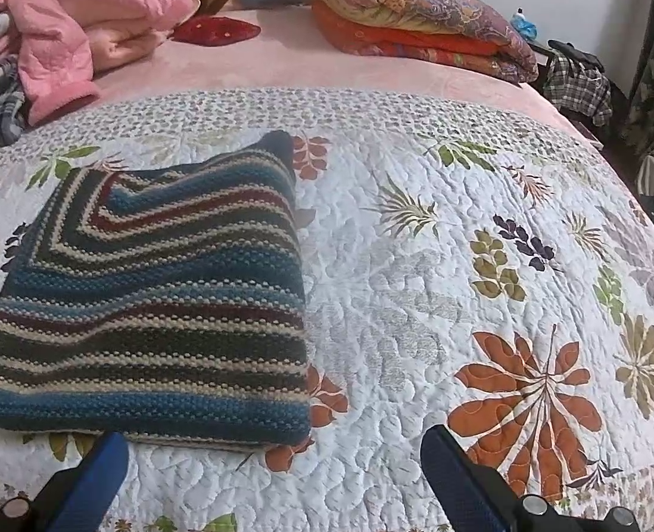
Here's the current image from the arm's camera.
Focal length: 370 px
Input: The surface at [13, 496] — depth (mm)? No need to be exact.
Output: 163 mm
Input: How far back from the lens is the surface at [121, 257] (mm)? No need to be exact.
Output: 252 mm
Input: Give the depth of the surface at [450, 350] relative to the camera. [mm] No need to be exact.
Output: 284 mm
